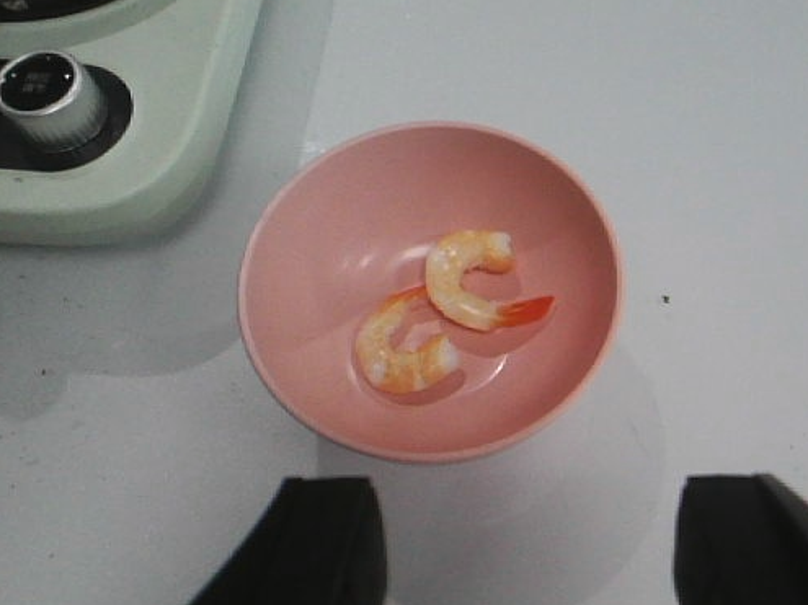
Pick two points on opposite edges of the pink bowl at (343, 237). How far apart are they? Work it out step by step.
Physical size ≈ 13.3 cm
Opposite edges: (240, 291), (619, 291)
Size in the image = 619 − 240 = 379 px
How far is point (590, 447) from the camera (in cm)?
31.6
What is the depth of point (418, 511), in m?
0.305
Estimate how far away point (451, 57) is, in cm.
40.2
